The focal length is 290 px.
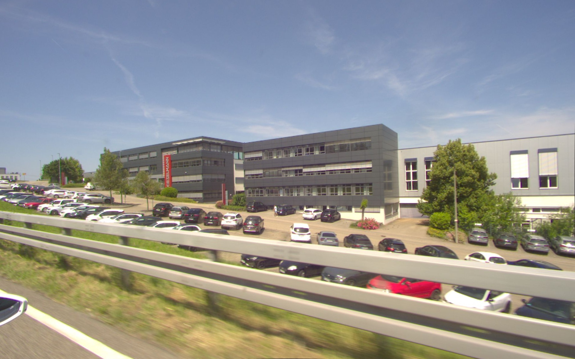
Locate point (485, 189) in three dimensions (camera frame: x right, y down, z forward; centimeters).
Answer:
(2610, 61, 3874)

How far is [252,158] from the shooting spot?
5533 cm

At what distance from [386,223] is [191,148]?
4819cm

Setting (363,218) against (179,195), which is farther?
(179,195)

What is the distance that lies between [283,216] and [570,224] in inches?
1316

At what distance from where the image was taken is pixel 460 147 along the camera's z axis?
38.3 metres

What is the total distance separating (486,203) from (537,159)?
38.5 ft

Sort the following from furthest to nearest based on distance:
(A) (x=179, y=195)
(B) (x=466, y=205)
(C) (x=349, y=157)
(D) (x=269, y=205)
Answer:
(A) (x=179, y=195)
(D) (x=269, y=205)
(C) (x=349, y=157)
(B) (x=466, y=205)

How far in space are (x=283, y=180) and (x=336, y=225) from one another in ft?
50.6

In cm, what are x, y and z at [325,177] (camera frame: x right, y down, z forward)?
(599, -114, 4702)

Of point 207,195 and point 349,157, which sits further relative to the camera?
point 207,195

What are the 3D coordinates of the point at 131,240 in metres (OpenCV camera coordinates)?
(-2.52, 0.86, 4.72)

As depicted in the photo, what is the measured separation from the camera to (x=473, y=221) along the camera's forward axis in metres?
35.8

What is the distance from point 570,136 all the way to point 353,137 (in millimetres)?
27825

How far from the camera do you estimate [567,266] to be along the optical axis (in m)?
25.2

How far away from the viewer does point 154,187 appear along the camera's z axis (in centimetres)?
4109

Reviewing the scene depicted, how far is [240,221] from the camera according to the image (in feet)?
110

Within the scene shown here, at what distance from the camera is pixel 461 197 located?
1518 inches

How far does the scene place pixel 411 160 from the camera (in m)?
49.0

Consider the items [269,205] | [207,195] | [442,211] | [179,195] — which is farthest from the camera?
[207,195]

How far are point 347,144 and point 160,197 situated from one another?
38062mm

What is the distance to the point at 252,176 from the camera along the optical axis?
189ft
